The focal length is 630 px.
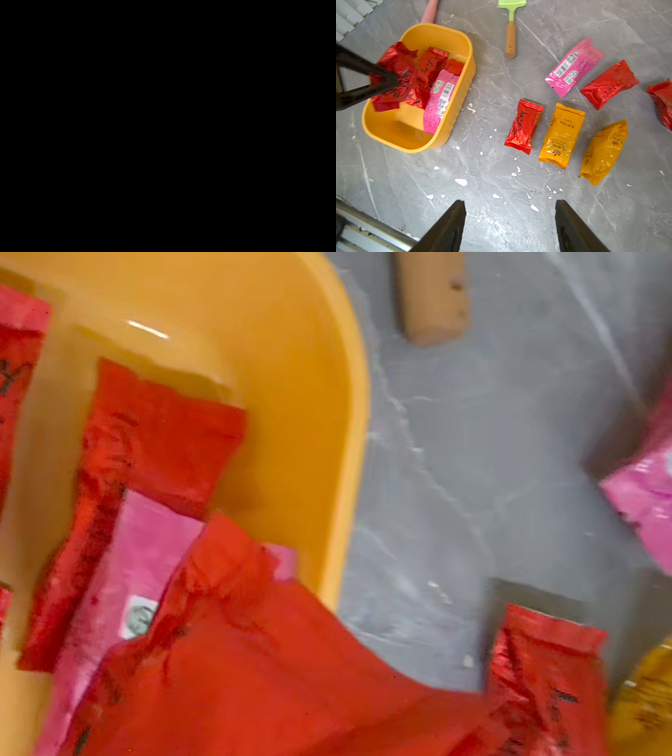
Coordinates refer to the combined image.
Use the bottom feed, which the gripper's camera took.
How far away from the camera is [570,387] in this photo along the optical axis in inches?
13.18

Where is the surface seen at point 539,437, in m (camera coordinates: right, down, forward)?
(0.082, -0.025, 0.323)

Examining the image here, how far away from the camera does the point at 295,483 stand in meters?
0.200

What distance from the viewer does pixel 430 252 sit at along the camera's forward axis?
0.270 meters

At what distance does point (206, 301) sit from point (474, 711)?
16.6cm

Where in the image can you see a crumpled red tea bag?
(229, 747)

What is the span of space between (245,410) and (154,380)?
0.034m

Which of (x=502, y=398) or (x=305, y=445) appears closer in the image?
(x=305, y=445)

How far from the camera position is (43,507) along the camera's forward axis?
195mm

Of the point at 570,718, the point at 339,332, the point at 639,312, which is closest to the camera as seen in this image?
the point at 339,332

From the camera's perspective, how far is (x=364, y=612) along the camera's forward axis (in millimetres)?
266

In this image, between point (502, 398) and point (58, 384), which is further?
point (502, 398)

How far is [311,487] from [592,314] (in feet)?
0.670

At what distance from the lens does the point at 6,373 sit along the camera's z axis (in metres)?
0.168

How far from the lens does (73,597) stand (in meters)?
0.173

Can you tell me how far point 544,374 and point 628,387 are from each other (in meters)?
0.051

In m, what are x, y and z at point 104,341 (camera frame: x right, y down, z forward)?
(-0.080, -0.054, 0.211)

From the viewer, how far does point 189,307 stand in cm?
21.2
